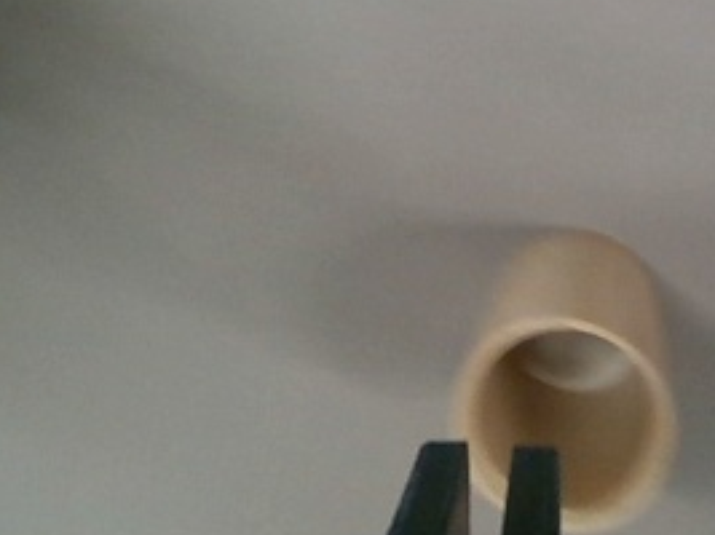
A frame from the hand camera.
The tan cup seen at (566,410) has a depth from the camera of forty-seven centimetres.
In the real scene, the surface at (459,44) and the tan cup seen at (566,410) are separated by seventeen centimetres, point to point.
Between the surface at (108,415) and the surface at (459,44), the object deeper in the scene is the surface at (108,415).
